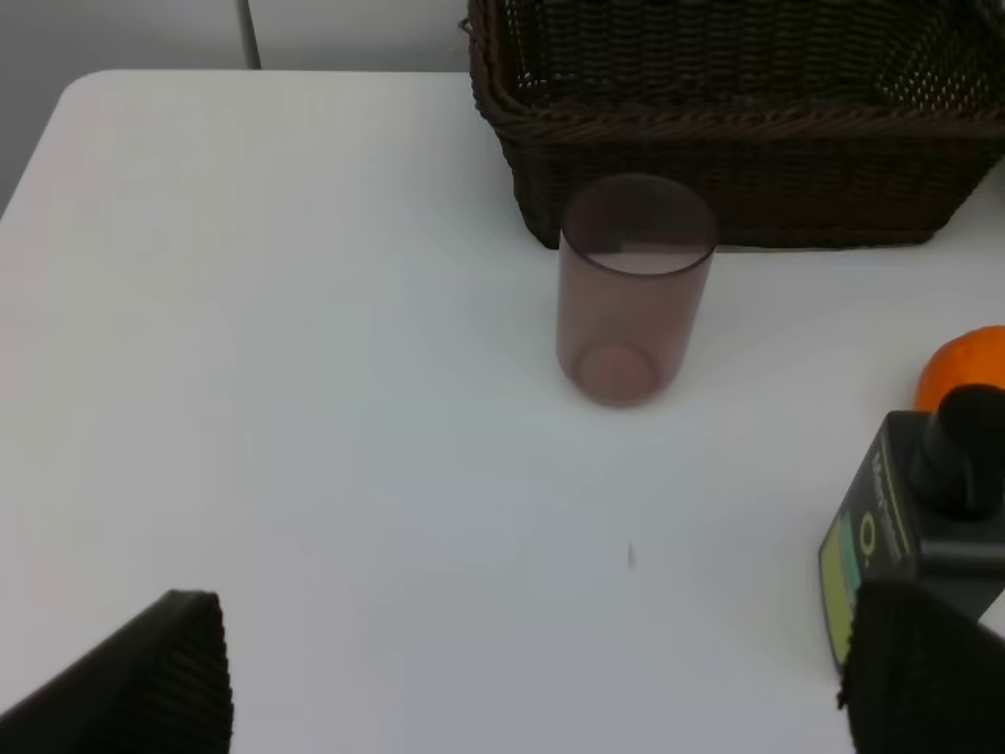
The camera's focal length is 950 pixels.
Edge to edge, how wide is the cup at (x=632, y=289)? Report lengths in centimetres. Approx. 6 centimetres
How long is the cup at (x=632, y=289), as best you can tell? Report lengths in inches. Approx. 4 inches
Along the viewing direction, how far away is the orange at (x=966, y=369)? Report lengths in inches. Approx. 17 inches
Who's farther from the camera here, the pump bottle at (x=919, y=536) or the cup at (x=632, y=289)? The cup
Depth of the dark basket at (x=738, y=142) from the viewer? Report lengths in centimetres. Approx. 47 centimetres
